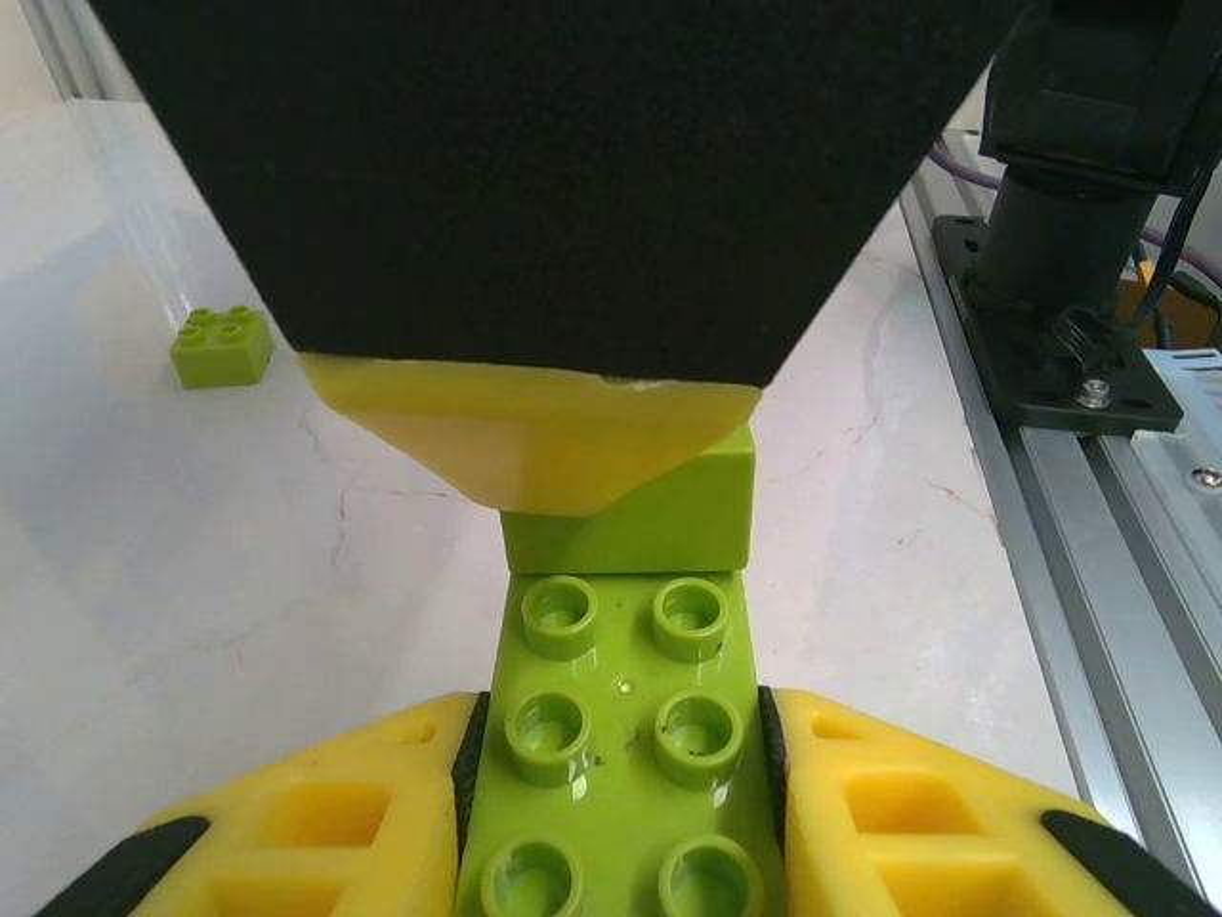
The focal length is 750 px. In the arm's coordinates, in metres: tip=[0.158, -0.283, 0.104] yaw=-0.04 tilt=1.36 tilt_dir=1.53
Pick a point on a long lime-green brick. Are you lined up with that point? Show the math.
Long lime-green brick: pixel (617, 660)
Going straight down, the gripper lands at: (624, 736)
Gap right in the picture ≈ 0.000 m
Gap up in the picture ≈ 0.003 m
Picture right, in the arm's axes = (cos(yaw), sin(yaw)) = (cos(-0.04), sin(-0.04)) = (0.999, -0.040)
Picture up, in the arm's axes = (-sin(yaw), cos(yaw)) = (0.040, 0.999)
Move = gap right × picture right + gap up × picture up = 0.000 × (0.999, -0.040) + 0.003 × (0.040, 0.999) = (0.000, 0.003) m
Target = tip + move = (0.158, -0.283) + (0.000, 0.003) = (0.158, -0.280) m
Distance to move = √(0.000² + 0.003²) = 0.003 m
Lined up (within 0.02 m)? 0.003 < 0.02, so yes
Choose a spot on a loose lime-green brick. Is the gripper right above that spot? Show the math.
Loose lime-green brick: pixel (226, 342)
Going straight down, the gripper lands at: (624, 736)
Gap right in the picture ≈ -0.166 m
Gap up in the picture ≈ 0.224 m
Picture right, in the arm's axes = (cos(yaw), sin(yaw)) = (cos(-0.04), sin(-0.04)) = (0.999, -0.040)
Picture up, in the arm's axes = (-sin(yaw), cos(yaw)) = (0.040, 0.999)
Move = gap right × picture right + gap up × picture up = -0.166 × (0.999, -0.040) + 0.224 × (0.040, 0.999) = (-0.157, 0.230) m
Target = tip + move = (0.158, -0.283) + (-0.157, 0.230) = (0.001, -0.053) m
Distance to move = √((-0.157)² + 0.230²) = 0.278 m
Lined up (within 0.02 m)? 0.278 ≥ 0.02, so no
